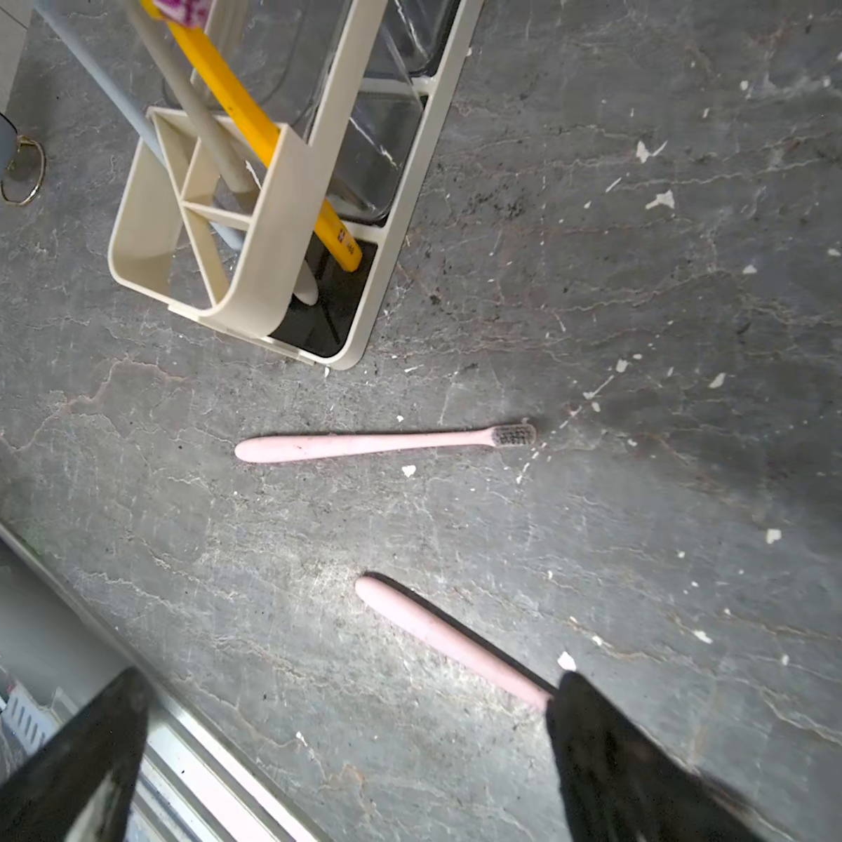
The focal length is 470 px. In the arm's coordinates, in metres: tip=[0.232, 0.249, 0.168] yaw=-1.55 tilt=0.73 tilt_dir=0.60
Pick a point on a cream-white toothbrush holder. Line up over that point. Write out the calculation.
Cream-white toothbrush holder: pixel (292, 219)
Going straight down, the gripper lands at: (498, 569)
Offset right in the picture: about -0.057 m
Offset up in the picture: about 0.136 m
Picture right, in the arm's axes = (cos(yaw), sin(yaw)) = (cos(-1.55), sin(-1.55)) = (0.021, -1.000)
Picture up, in the arm's axes = (-sin(yaw), cos(yaw)) = (1.000, 0.021)
Move = offset right * picture right + offset up * picture up = -0.057 * (0.021, -1.000) + 0.136 * (1.000, 0.021) = (0.135, 0.060) m
Target = tip + move = (0.232, 0.249) + (0.135, 0.060) = (0.367, 0.309) m
Distance to move = sqrt(0.135^2 + 0.060^2) = 0.148 m
Lined up already (within 0.02 m)? 0.148 >= 0.02, so no
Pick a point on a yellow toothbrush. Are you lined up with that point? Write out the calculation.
Yellow toothbrush: pixel (248, 117)
Going straight down, the gripper lands at: (498, 569)
Offset right in the picture: about -0.058 m
Offset up in the picture: about 0.157 m
Picture right, in the arm's axes = (cos(yaw), sin(yaw)) = (cos(-1.55), sin(-1.55)) = (0.021, -1.000)
Picture up, in the arm's axes = (-sin(yaw), cos(yaw)) = (1.000, 0.021)
Move = offset right * picture right + offset up * picture up = -0.058 * (0.021, -1.000) + 0.157 * (1.000, 0.021) = (0.156, 0.061) m
Target = tip + move = (0.232, 0.249) + (0.156, 0.061) = (0.388, 0.310) m
Distance to move = sqrt(0.156^2 + 0.061^2) = 0.168 m
Lined up (within 0.02 m)? 0.168 >= 0.02, so no
